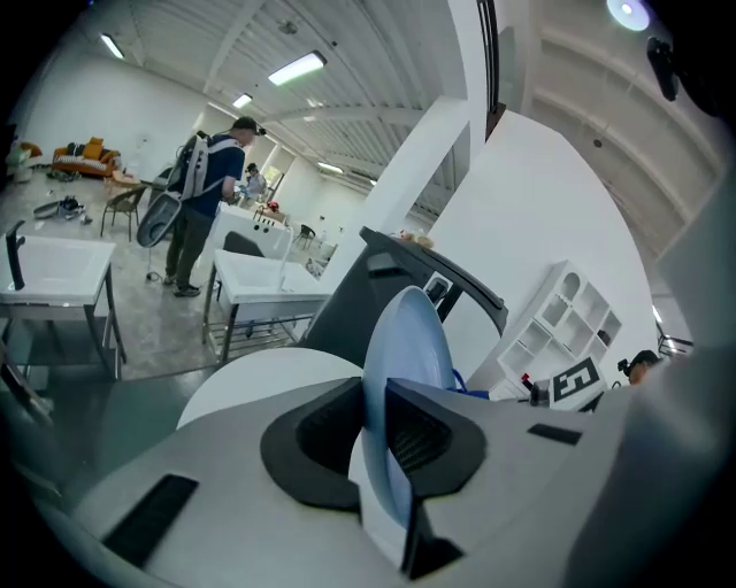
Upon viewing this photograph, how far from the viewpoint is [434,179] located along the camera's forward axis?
2.741m

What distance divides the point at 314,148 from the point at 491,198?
4.677m

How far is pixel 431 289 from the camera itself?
1.820 feet

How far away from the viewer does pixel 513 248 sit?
1431 mm

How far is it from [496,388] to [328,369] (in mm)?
1364

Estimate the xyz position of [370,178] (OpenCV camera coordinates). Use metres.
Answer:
(0.059, -2.920, 3.940)

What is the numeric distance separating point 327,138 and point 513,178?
3.724m

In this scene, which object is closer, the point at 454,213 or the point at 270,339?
the point at 270,339

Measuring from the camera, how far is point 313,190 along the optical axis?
4534mm

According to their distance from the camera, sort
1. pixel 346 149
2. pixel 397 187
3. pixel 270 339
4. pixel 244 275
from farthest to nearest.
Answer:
1. pixel 346 149
2. pixel 270 339
3. pixel 397 187
4. pixel 244 275

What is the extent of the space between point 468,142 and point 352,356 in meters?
2.086

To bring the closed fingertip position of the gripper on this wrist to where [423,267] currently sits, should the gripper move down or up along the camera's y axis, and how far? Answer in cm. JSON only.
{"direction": "up", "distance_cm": 14.2}

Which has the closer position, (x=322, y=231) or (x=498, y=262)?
(x=498, y=262)

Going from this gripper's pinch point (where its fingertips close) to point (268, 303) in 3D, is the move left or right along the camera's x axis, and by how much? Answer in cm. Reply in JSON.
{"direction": "left", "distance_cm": 53.4}

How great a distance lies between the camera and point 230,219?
7.118ft

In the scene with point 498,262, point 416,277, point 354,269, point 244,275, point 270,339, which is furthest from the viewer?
point 498,262

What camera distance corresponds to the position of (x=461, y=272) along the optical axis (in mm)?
558

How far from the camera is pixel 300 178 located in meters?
4.352

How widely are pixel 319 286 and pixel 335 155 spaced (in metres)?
4.425

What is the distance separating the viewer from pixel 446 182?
2523 mm

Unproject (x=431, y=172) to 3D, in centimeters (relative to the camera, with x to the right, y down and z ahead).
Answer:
(47.0, -89.9, 109.9)

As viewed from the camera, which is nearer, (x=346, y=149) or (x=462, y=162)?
(x=462, y=162)

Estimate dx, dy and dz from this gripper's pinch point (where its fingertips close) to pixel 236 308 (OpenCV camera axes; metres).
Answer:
(-0.622, 0.017, 0.583)

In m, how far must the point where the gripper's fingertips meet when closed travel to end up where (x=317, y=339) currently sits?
0.701

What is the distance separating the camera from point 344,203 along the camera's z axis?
437.7cm

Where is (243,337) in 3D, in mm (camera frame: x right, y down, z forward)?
(-935, 328, 1115)

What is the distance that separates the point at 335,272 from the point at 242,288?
63.2cm
